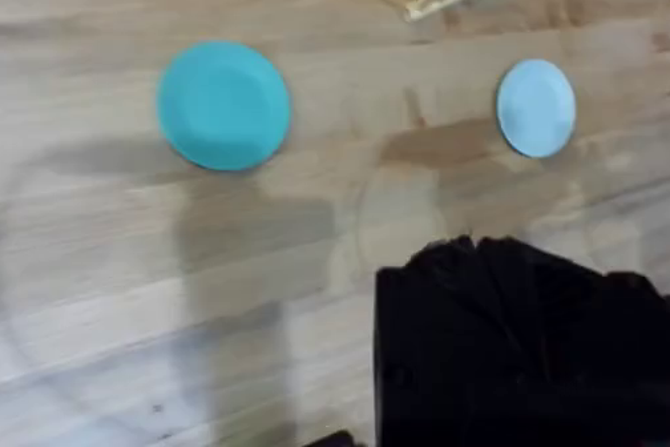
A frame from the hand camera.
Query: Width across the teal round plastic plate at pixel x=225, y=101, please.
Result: 11.2 cm
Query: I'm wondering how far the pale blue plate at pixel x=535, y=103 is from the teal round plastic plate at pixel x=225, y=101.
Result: 35.3 cm
